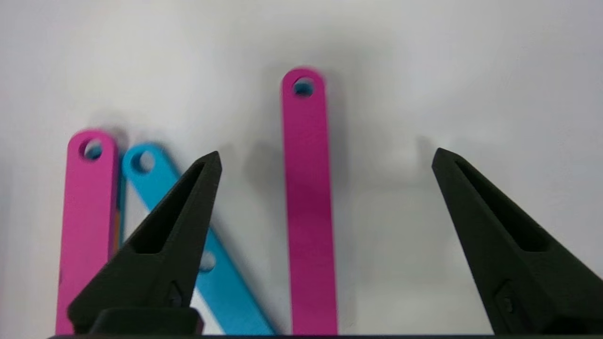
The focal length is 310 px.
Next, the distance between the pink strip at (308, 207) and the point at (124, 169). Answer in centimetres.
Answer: About 8 cm
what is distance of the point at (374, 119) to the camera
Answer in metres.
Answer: About 0.15 m
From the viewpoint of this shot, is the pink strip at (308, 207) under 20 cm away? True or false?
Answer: True
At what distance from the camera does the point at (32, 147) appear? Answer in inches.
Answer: About 5 in
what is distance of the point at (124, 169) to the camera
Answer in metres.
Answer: About 0.13 m
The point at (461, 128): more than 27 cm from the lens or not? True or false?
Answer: False
